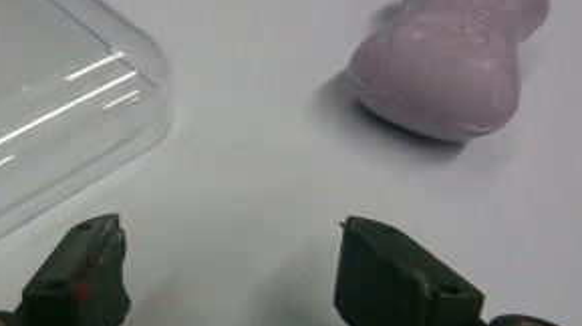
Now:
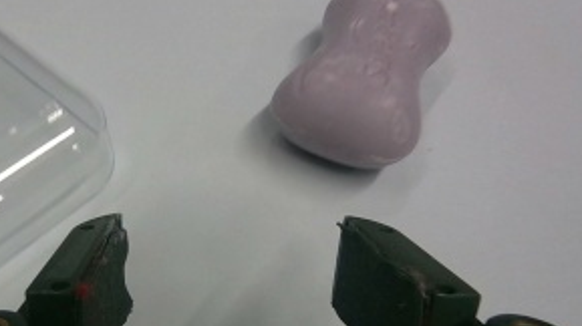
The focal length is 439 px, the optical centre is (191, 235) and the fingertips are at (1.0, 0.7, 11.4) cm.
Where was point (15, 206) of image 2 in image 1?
[65, 148]
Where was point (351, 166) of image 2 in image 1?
[433, 137]
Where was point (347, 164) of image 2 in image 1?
[429, 134]
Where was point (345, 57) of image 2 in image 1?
[439, 15]
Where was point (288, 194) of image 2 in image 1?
[361, 163]
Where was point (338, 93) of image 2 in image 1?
[432, 50]
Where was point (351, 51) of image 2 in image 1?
[446, 9]
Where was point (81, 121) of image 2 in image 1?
[138, 72]
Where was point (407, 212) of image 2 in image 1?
[495, 191]
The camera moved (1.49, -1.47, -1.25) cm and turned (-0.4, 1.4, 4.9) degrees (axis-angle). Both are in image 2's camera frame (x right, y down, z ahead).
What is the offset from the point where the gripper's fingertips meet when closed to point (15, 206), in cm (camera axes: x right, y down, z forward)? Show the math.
Same point in image 1: (65, 148)
Lens distortion: small
With the camera's turn undone = (65, 148) rotated by (0.4, -1.4, -4.9) degrees = (46, 156)
Shift in y = 156 - 206 = -50 px
Pixels from centre = 156 - 235 = -79 px
Depth = (focal length × move down - pixels from centre × move ahead) / shift = (439 × (-1.47) - (-79) × (-1.25)) / (-50) = (-645.33 - 98.75) / (-50) = -744.08 / (-50) = 14.9 cm
Right of the camera = (x - centre x) × depth / focal length = (15 - 191) × 14.9 / 439 = -6.0 cm
Down from the camera = (y - centre y) × depth / focal length = (206 - 235) × 14.9 / 439 = -1.0 cm
From the fingertips = (right, down, depth) - fingertips = (-6.0, -1.0, 14.9) - (1.0, 0.7, 11.4) = (-7.0, -1.7, 3.5) cm
Between the fingers? no
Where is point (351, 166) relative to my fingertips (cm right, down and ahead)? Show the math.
Same point in image 1: (433, 137)
Lens distortion: small
With the camera's turn undone = (433, 137) rotated by (0.4, -1.4, -4.9) degrees = (410, 115)
Shift in x = 410 - 351 = 59 px
Pixels from centre = 410 - 191 = 219 px
Depth = (focal length × move right - pixels from centre × move ahead) / shift = (439 × 1.49 - 219 × (-1.25)) / 59 = (654.11 - (-273.75)) / 59 = 927.86 / 59 = 15.7 cm
Right of the camera = (x - centre x) × depth / focal length = (351 - 191) × 15.7 / 439 = 5.7 cm
Down from the camera = (y - centre y) × depth / focal length = (166 - 235) × 15.7 / 439 = -2.5 cm
From the fingertips = (right, down, depth) - fingertips = (5.7, -2.5, 15.7) - (1.0, 0.7, 11.4) = (4.7, -3.2, 4.3) cm
Between the fingers? no
